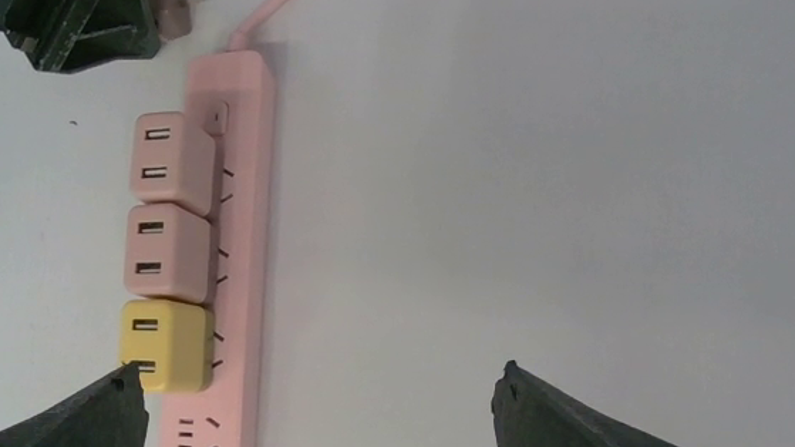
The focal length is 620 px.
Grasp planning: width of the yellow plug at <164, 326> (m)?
0.041
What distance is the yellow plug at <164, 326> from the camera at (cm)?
26.2
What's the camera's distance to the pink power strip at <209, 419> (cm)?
30.1
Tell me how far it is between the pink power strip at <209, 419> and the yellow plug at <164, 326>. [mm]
61
